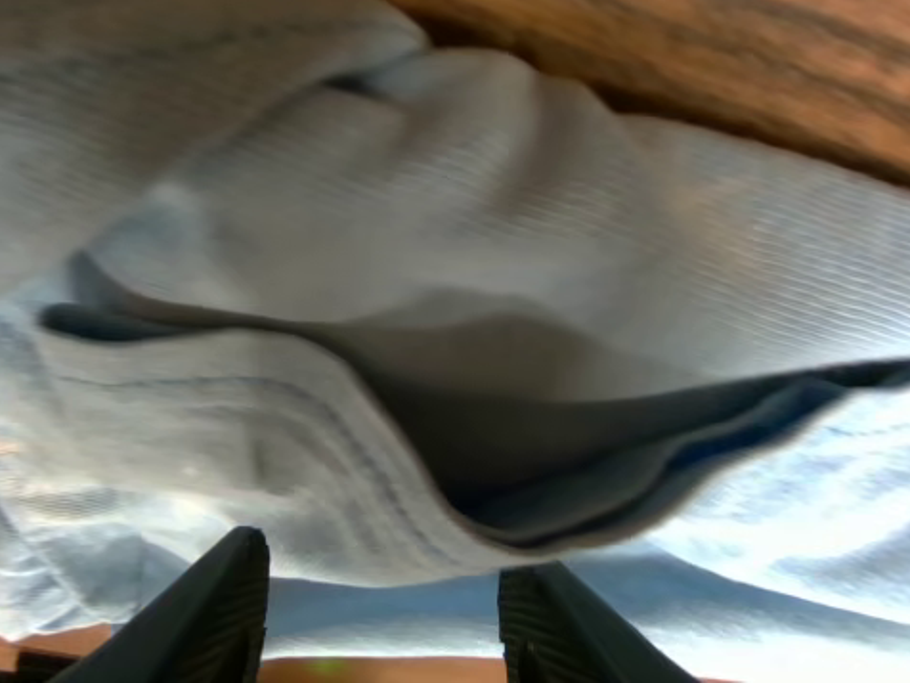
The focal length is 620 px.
- Quick one: gripper-relative move to the garment at (247, 243), all three components? Give it in cm. Roughly is fine. Use signs: + is right and down and forward.
= -2, -5, 0
